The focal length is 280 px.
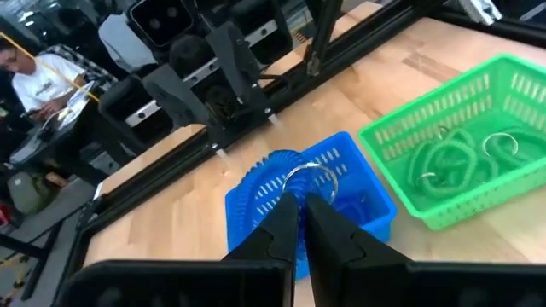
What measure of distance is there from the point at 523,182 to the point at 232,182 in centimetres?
32.9

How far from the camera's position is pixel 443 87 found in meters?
0.262

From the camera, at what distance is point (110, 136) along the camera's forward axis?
1.813 meters

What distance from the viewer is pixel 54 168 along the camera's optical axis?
120.92 inches

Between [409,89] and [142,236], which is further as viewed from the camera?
[142,236]

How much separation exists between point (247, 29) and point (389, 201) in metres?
0.196

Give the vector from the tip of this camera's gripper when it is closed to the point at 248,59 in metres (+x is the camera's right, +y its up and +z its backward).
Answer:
(-0.035, 0.109, -0.146)

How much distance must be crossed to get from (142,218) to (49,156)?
1.386 metres

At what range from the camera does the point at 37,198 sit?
2.934 metres

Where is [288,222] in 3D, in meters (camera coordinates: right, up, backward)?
(0.004, -0.018, -0.076)

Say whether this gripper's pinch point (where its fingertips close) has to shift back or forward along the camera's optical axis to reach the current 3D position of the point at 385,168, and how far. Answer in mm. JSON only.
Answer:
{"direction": "forward", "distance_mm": 126}

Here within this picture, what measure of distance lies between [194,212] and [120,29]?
8.433 feet

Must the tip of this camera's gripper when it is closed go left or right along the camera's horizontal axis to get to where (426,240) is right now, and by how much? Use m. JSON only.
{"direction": "right", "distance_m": 0.121}

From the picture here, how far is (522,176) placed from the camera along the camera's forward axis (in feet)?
0.619

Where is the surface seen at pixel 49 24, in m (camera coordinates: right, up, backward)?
(-2.074, 1.215, -2.513)

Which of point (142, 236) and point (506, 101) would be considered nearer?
point (506, 101)

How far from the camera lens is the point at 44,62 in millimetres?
2059

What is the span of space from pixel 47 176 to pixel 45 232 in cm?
74.9

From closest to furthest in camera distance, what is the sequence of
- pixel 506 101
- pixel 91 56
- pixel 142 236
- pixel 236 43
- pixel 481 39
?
pixel 236 43 → pixel 506 101 → pixel 481 39 → pixel 142 236 → pixel 91 56

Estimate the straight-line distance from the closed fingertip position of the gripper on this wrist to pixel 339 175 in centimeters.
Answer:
21.5

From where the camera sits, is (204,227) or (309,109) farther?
(309,109)

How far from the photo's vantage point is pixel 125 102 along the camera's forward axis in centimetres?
24.8

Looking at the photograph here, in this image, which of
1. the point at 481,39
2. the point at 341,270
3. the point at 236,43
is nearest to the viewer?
the point at 341,270

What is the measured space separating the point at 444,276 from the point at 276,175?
0.273m

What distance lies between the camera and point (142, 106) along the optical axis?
256mm

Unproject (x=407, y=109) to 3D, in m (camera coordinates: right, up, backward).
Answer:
(0.129, 0.046, -0.268)

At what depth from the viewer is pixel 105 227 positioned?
0.512 m
